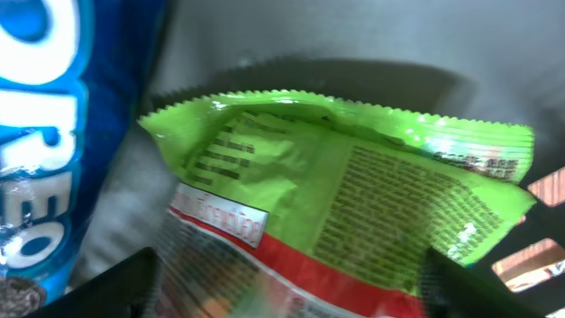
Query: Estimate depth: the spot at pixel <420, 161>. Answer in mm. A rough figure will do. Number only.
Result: 94
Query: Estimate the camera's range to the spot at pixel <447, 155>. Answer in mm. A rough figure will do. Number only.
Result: 94
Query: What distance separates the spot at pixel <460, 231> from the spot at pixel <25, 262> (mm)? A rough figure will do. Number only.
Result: 130
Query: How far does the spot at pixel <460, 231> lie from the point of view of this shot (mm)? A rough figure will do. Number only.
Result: 84
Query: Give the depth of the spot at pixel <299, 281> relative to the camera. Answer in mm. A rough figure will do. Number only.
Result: 81
